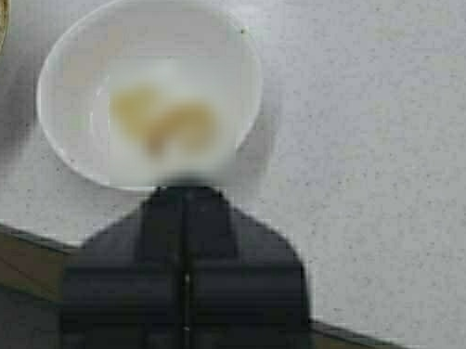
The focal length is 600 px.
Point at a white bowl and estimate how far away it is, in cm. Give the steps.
Pixel: (170, 40)
Edge pixels: (40, 119), (259, 60)
Apparent size = sqrt((259 - 40)^2 + (119 - 60)^2) = 227 px
True size: about 14.2 cm
Depth = focal length * true size / apparent size = 600 * 14.2 / 227 = 37.5 cm
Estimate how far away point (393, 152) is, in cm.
38.1
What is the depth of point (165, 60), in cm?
41.0
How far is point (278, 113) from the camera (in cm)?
39.8
